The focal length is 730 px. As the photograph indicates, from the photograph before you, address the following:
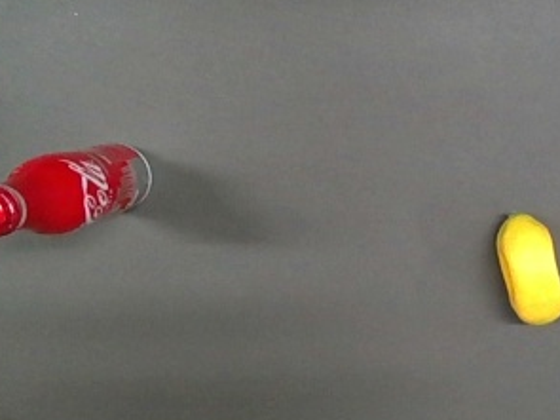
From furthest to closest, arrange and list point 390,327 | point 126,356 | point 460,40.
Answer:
1. point 126,356
2. point 390,327
3. point 460,40

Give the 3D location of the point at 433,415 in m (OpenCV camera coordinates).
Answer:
(0.127, 0.170, 0.589)

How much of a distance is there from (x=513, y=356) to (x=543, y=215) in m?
0.118

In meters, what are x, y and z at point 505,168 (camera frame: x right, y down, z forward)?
(0.175, -0.033, 0.549)

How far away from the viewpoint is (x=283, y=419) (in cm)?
61.0

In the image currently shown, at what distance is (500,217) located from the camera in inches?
21.87

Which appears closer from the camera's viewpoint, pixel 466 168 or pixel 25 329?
pixel 466 168

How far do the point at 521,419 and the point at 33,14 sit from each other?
1.635ft

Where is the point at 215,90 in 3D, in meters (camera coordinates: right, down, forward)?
(-0.047, -0.091, 0.579)

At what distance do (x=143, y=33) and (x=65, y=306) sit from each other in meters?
0.228

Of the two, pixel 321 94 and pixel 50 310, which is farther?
pixel 50 310

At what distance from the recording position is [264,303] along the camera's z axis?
598 mm

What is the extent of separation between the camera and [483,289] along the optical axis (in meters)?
0.566

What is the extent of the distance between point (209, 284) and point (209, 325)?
0.114 feet

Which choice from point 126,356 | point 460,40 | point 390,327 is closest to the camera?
point 460,40

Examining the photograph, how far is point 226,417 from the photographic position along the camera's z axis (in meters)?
0.618

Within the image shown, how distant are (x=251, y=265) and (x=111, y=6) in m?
0.223

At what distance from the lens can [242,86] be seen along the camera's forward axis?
0.575 metres

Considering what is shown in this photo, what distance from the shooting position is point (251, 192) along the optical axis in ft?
1.923

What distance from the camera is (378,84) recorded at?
55.7 cm

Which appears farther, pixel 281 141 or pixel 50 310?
pixel 50 310

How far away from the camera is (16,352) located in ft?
2.100

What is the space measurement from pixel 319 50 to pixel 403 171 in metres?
0.112
